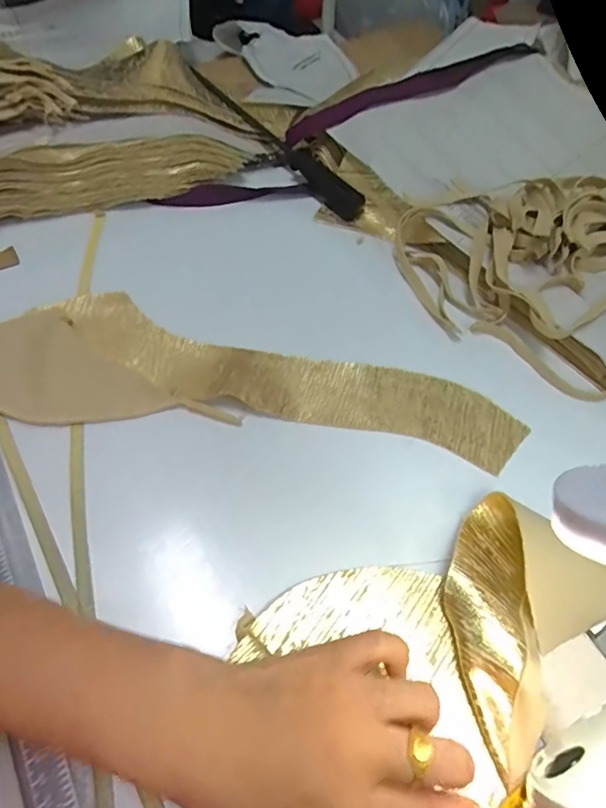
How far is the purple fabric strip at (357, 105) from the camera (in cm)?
49.6
